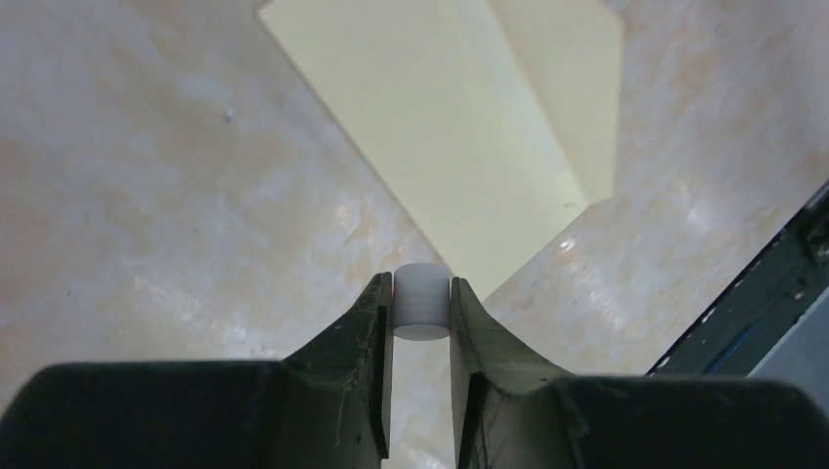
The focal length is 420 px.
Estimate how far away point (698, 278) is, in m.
0.382
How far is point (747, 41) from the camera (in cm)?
32.0
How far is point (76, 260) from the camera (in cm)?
20.6
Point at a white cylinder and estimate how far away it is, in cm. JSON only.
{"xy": [421, 278], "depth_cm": 13.7}
